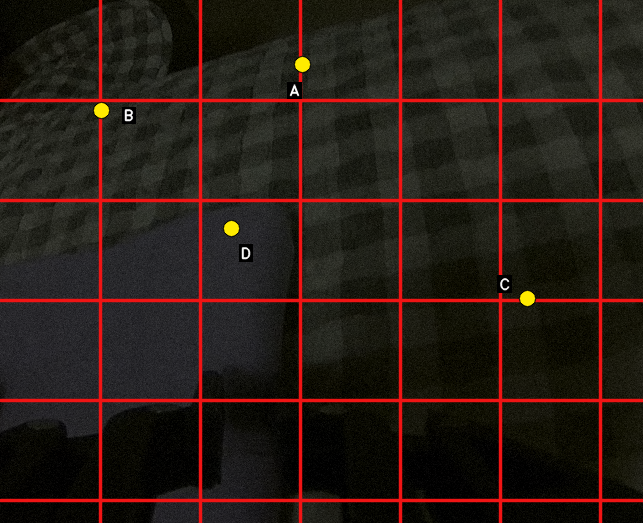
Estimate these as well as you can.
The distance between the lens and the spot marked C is 0.177 meters.
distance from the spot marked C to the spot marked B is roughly 0.345 meters
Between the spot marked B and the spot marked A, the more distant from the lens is the spot marked B.
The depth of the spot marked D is 0.199 meters.
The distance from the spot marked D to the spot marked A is 0.159 meters.
